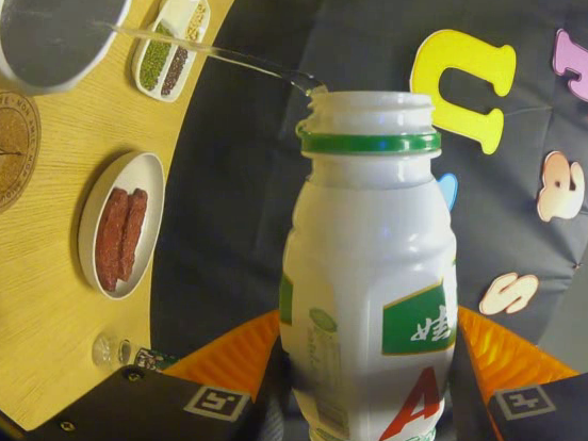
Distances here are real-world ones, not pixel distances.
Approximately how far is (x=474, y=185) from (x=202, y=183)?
0.63m

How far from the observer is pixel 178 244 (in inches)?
29.60

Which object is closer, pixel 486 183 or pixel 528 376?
pixel 528 376

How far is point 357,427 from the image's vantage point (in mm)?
99

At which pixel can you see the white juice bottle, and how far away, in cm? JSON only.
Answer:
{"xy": [370, 273], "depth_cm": 8.5}

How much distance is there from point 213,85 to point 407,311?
71.7 cm

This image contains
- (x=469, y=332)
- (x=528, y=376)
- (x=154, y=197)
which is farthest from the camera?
(x=154, y=197)

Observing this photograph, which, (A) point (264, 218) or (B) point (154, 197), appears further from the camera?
(A) point (264, 218)

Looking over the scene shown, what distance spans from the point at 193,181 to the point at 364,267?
2.248ft

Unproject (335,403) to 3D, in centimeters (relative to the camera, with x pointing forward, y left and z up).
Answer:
(10.1, -0.9, -7.0)

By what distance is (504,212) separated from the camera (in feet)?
2.57

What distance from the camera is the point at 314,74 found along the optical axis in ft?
2.26

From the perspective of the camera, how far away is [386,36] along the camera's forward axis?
67.2 cm

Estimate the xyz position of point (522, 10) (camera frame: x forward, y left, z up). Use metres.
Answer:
(0.648, -0.617, 0.674)

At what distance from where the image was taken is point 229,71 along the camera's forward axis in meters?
0.67

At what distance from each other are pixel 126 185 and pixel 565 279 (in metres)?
1.19

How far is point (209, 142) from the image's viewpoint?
705mm

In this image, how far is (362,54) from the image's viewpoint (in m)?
0.68
